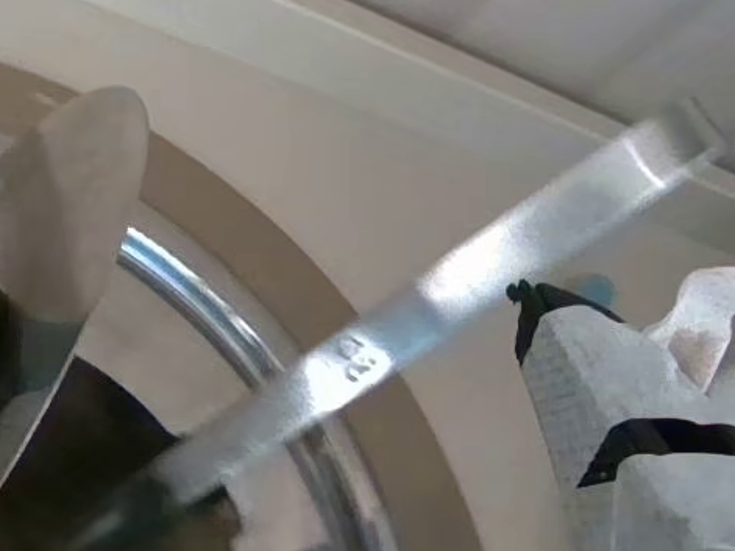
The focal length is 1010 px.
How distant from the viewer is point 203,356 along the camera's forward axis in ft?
0.88

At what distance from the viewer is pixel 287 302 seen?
11.79 inches

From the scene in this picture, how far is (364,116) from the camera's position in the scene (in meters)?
0.37

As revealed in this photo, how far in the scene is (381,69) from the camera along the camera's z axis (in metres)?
0.36

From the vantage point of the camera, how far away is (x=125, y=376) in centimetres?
24.9

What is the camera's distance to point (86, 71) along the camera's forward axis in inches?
11.77

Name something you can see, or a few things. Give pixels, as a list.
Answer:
- slanted utensil handle (456,298)

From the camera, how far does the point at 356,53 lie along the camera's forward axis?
0.36 meters
